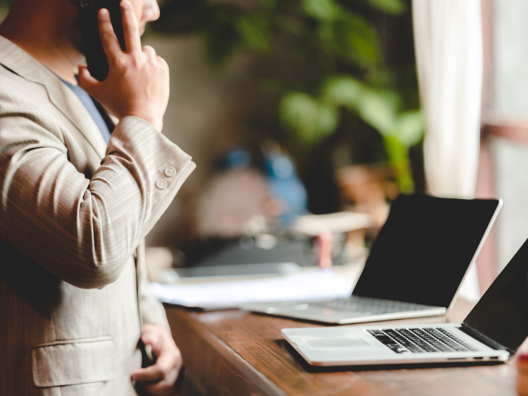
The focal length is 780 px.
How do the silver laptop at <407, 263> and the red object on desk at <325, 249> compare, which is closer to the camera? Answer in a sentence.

Of the silver laptop at <407, 263> and the red object on desk at <325, 249>, the lower depth value goes to the silver laptop.

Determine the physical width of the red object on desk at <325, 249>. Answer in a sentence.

To grasp the red object on desk at <325, 249>, the gripper must open about 0.025m.

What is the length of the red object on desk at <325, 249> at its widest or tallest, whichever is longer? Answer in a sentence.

The overall length of the red object on desk at <325, 249> works out to 0.076m.

